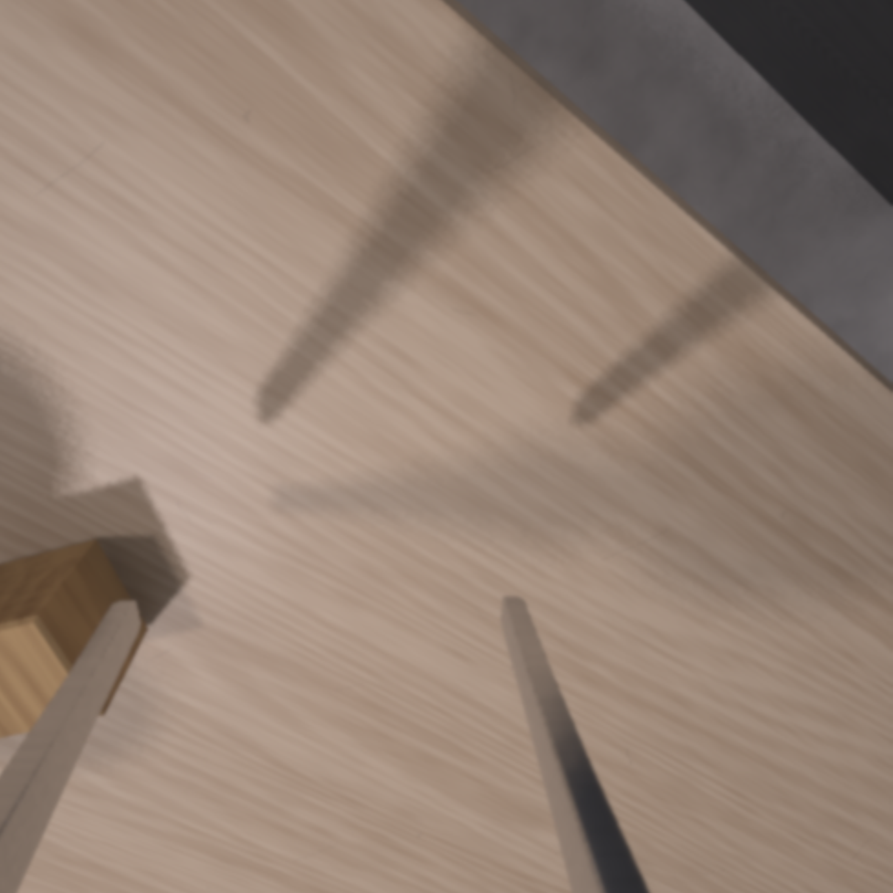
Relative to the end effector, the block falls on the left.
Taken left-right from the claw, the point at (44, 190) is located 2 in left.
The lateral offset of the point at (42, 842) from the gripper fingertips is 4 in left.
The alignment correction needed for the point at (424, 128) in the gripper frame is 1 in right and 3 in up.
